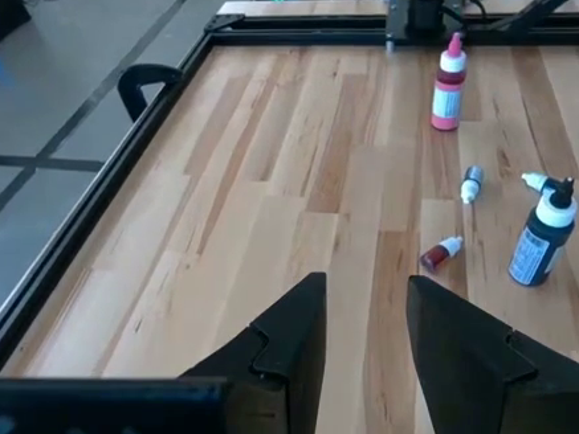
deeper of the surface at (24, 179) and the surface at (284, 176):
The surface at (24, 179).
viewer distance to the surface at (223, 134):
0.588 m.
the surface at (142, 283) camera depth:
0.441 m.
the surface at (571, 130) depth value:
0.492 m.
